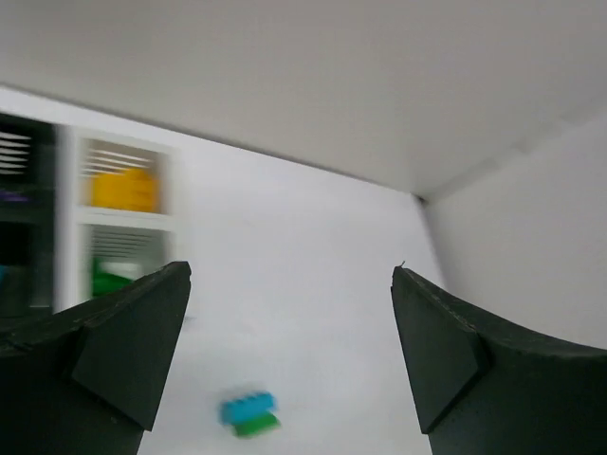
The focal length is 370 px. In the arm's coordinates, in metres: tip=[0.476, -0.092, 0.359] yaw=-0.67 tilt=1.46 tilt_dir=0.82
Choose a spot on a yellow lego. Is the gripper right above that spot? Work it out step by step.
Yellow lego: at (125, 189)
Going straight down, the gripper lands at: (95, 382)
Error right in the picture ≈ -0.039 m (as if seen from straight overhead; perspective puts the point's pixel right of the landing spot)
Error up in the picture ≈ 0.180 m
Picture right, in the arm's axes = (cos(yaw), sin(yaw)) = (cos(-0.67), sin(-0.67)) = (0.784, -0.621)
Picture up, in the arm's axes = (-sin(yaw), cos(yaw)) = (0.621, 0.784)
Move = error right × picture right + error up × picture up = -0.039 × (0.784, -0.621) + 0.180 × (0.621, 0.784) = (0.081, 0.165) m
Goal = tip + move = (0.476, -0.092) + (0.081, 0.165) = (0.557, 0.073) m
Length of the move = √(0.081² + 0.165²) = 0.184 m
Lined up (within 0.02 m)? 0.184 ≥ 0.02, so no
